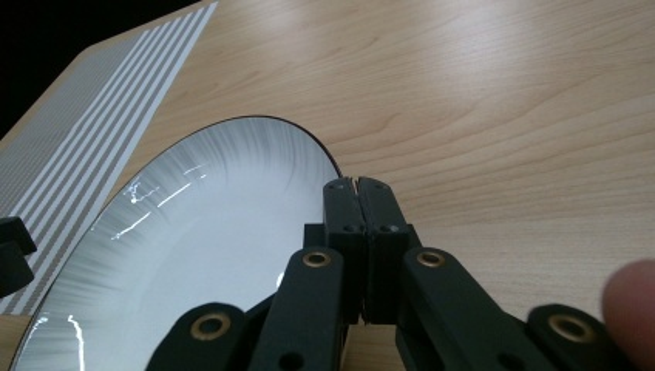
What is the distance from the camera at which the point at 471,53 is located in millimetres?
228

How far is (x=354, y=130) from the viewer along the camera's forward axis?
229 mm

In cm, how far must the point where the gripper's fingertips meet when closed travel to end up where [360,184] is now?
0.7

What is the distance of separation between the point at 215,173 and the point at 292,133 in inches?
2.38

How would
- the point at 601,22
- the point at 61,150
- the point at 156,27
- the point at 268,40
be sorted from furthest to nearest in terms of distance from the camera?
the point at 156,27
the point at 61,150
the point at 268,40
the point at 601,22

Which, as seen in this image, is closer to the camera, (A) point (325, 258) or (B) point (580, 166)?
(A) point (325, 258)

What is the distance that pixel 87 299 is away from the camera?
0.629 ft

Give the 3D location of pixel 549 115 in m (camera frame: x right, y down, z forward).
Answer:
(0.119, -0.038, 0.179)

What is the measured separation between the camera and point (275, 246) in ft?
0.58

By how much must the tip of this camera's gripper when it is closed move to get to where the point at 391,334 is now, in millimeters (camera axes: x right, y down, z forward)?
(20, 59, 34)

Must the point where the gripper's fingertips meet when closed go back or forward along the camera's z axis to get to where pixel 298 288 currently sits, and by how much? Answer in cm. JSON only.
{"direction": "back", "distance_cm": 4.9}

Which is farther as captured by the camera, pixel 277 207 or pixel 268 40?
pixel 268 40

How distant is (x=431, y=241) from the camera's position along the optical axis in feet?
0.54

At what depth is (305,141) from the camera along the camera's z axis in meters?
0.17

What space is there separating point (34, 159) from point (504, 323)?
0.53 metres

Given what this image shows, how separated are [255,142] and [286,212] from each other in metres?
0.05

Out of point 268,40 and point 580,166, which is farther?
point 268,40

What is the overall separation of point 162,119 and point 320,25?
18.6 cm

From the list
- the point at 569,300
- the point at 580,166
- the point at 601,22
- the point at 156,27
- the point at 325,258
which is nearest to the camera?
the point at 325,258

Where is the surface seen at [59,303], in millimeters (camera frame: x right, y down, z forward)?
(-150, 66, 187)

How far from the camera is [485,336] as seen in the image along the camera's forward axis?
52 millimetres

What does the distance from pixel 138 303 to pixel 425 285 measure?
0.19 metres

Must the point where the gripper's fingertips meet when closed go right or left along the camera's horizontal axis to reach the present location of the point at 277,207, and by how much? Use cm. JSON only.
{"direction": "left", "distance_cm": 3.6}

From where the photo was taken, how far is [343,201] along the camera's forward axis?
9.3cm

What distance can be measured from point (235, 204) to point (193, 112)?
17.2 cm

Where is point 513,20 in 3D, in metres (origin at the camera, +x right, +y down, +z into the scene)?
(0.129, -0.114, 0.231)

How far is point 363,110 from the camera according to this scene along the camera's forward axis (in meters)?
0.24
